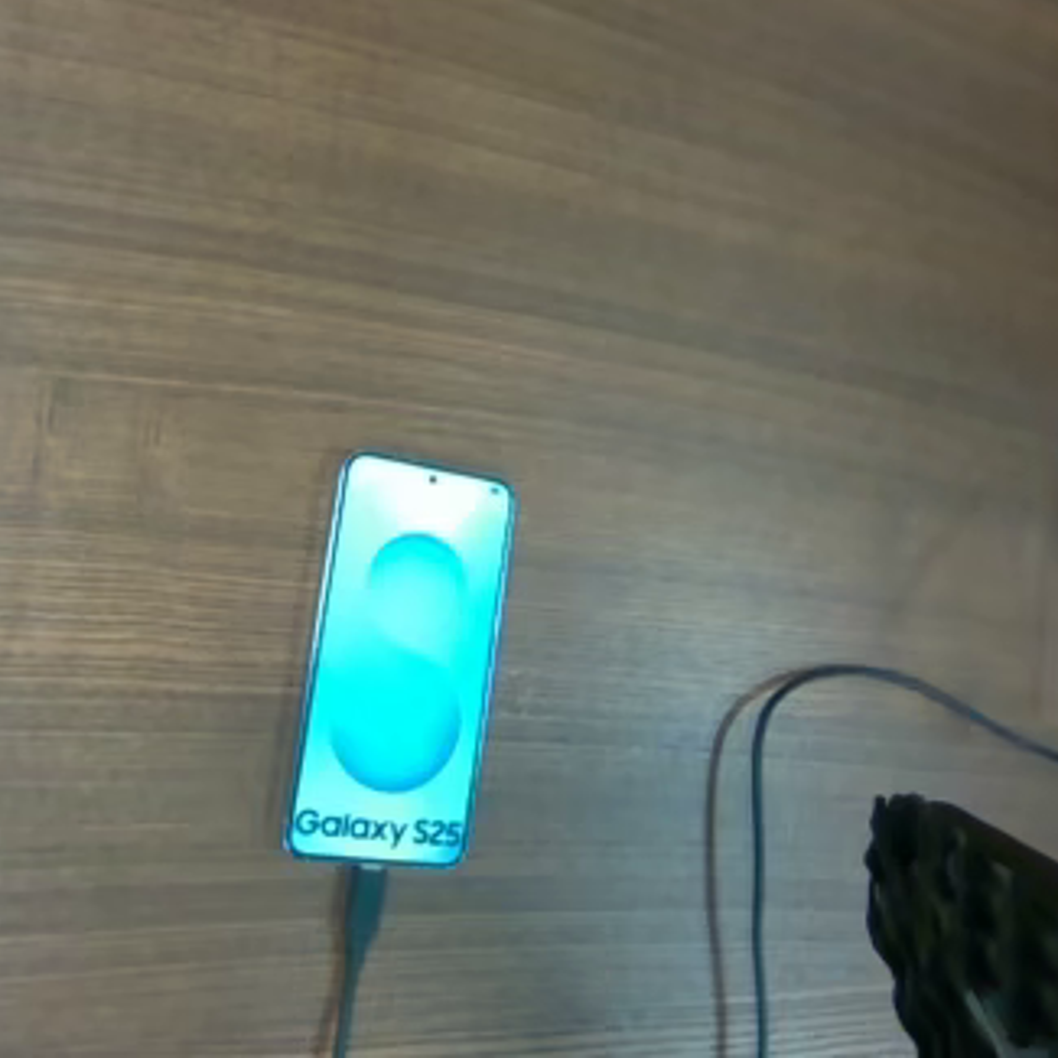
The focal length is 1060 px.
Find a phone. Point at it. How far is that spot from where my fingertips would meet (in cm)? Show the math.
Where the fingertips would meet: pixel (389, 848), depth ~ 9.5 cm
Phone: pixel (421, 519), depth ~ 39.7 cm
Ahead = object depth - fingertip depth = 39.7 - 9.5 = 30.2 cm
Right of the fingertips ~ 0.9 cm
Down from the fingertips ~ -1.7 cm
Total distance = sqrt(ahead**2 + right**2 + down**2) = sqrt(30.2**2 + 0.9**2 + (-1.7)**2) = 30.3 cm
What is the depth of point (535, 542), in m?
0.423
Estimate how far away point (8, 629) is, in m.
0.348
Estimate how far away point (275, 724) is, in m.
0.378
